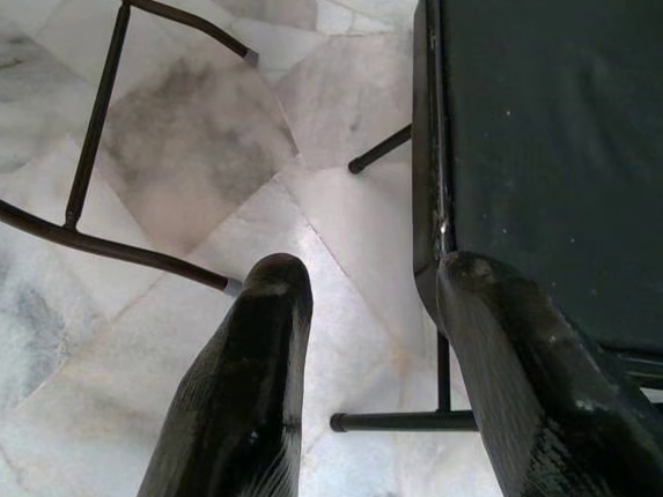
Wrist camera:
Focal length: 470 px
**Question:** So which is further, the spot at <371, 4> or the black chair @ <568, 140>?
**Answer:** The spot at <371, 4>.

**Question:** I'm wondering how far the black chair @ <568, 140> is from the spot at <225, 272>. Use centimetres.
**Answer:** ~52.1 centimeters.

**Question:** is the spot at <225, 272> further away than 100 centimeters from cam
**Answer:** Nope.

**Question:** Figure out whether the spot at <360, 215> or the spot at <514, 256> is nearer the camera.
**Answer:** The spot at <514, 256>.

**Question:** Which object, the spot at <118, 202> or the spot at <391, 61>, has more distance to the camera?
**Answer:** The spot at <391, 61>.

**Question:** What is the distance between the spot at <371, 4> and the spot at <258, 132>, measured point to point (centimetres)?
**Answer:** ~40.8 centimeters.

